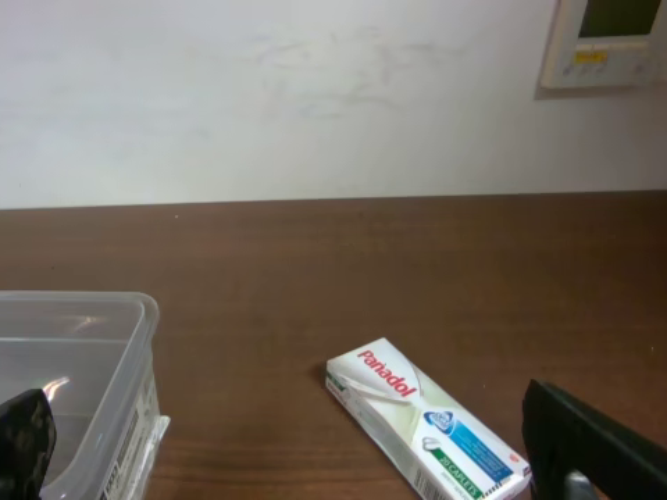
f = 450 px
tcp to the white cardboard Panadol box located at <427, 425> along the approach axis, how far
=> It's 120 mm.
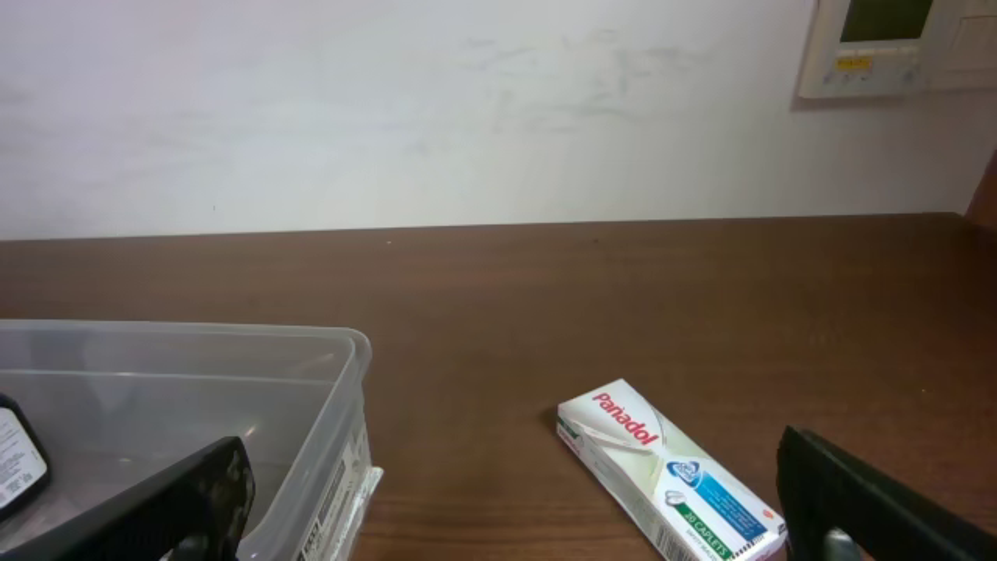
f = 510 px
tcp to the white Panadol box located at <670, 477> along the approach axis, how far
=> It's 120 mm.
